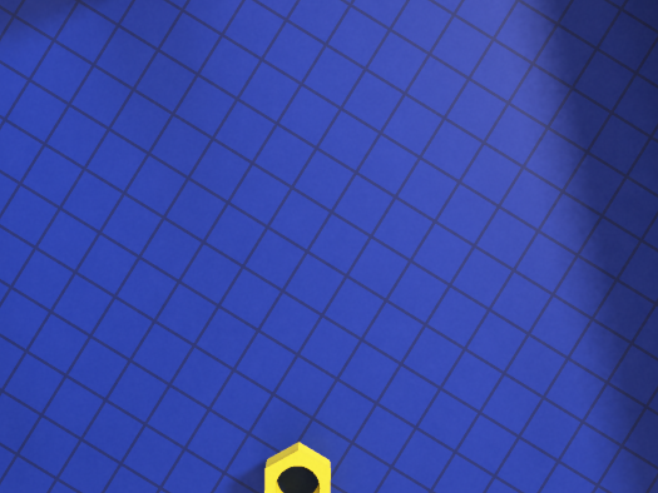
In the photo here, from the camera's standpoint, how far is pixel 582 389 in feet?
0.506

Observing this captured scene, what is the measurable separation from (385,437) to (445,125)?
6.5 cm

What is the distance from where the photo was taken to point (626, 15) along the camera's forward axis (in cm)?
15.5

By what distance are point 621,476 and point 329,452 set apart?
0.060 meters

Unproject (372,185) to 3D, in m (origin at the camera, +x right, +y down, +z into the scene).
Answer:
(0.009, -0.012, 0.153)

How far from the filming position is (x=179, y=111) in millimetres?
152

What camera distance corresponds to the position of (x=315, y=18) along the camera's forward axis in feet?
0.503

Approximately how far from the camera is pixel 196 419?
152mm

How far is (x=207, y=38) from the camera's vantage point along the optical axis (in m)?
0.153

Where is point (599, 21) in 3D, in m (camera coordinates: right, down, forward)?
(0.055, -0.046, 0.155)

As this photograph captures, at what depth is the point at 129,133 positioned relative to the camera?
152 millimetres

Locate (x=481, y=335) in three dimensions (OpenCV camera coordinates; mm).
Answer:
(31, 18, 154)

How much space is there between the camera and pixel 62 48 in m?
0.152

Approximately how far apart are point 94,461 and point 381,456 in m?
0.059

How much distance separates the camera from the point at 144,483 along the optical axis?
0.498 ft
